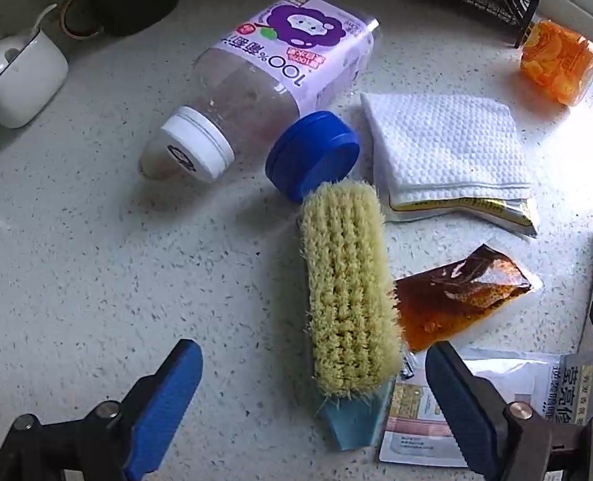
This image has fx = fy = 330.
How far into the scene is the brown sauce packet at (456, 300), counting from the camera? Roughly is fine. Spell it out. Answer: One hundred thirty-four millimetres.
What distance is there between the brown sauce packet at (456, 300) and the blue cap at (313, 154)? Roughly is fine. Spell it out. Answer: Ninety millimetres.
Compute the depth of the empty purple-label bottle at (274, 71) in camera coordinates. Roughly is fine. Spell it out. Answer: One hundred thirty-three millimetres.
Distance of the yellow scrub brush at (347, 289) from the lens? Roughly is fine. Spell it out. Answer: One hundred twenty-two millimetres.
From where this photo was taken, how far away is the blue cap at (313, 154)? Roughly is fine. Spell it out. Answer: One hundred thirty-one millimetres.
